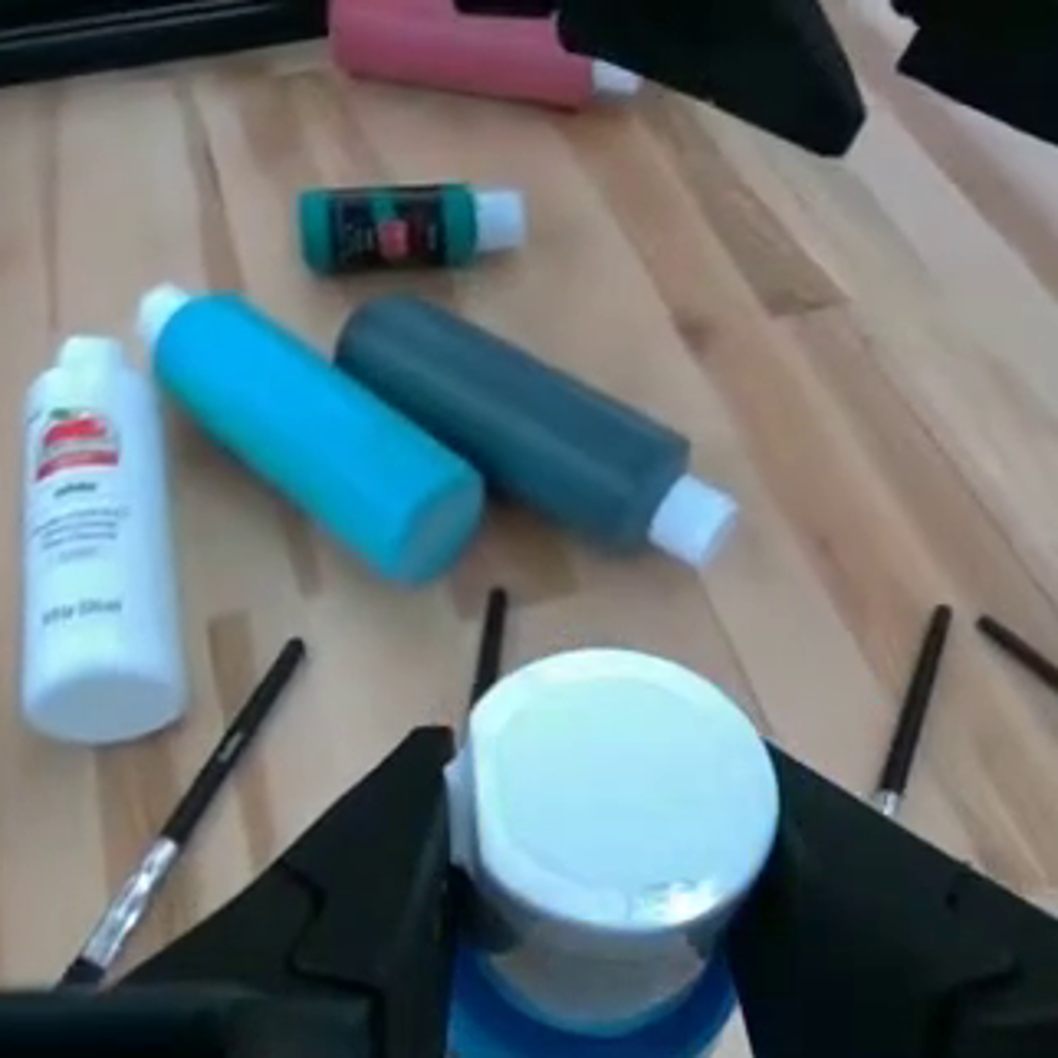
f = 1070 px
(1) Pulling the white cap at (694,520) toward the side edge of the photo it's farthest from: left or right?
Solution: left
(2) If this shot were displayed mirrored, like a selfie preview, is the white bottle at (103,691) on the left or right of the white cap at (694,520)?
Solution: right
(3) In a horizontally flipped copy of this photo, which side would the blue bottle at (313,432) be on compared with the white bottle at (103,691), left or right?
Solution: left
